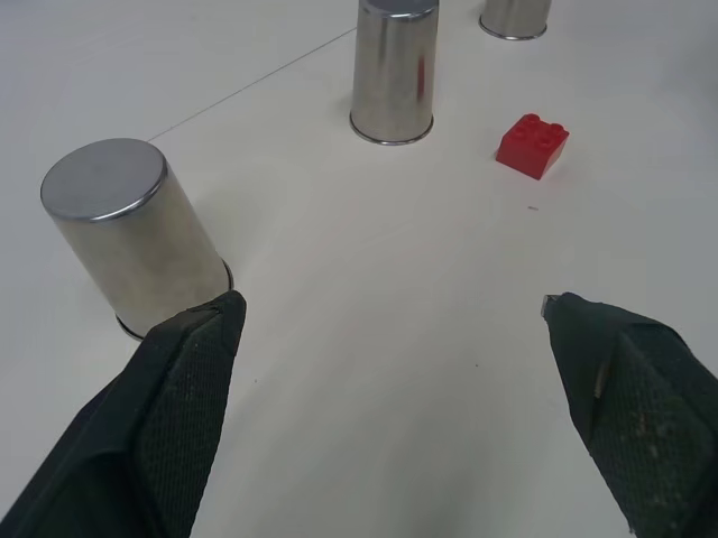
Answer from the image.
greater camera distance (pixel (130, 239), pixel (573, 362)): pixel (130, 239)
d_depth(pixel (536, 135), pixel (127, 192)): 10.5 cm
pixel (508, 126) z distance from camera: 30.3 cm
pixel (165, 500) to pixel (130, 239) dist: 13.1 cm
